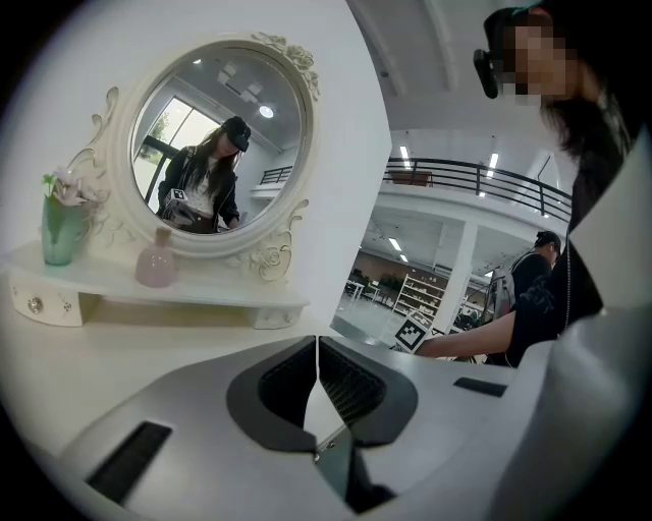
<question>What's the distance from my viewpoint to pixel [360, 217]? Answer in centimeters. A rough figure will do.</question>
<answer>87</answer>
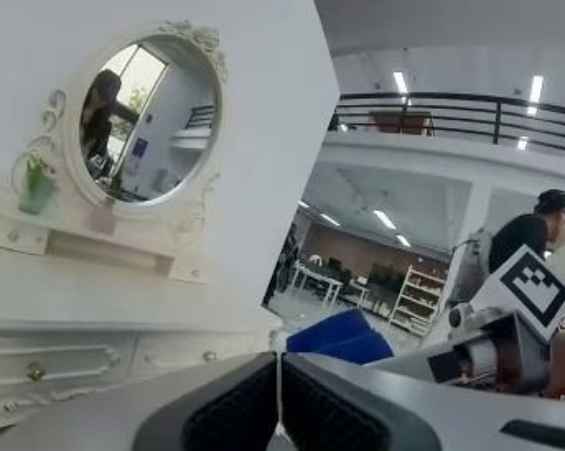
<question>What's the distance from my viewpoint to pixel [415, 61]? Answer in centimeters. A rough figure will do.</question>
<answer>399</answer>
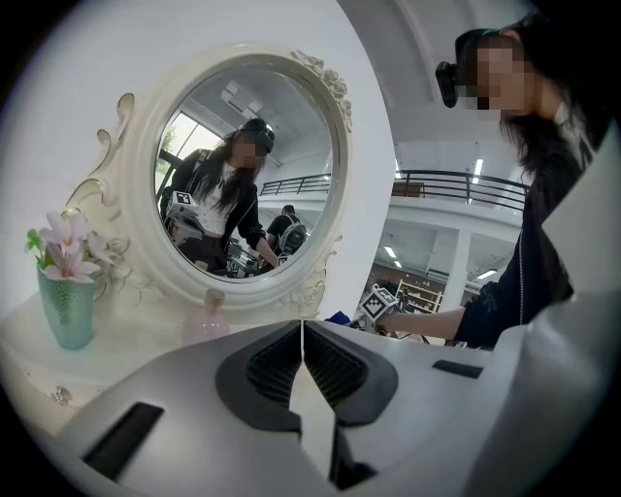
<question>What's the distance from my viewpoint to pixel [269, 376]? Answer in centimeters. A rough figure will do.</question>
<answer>6</answer>
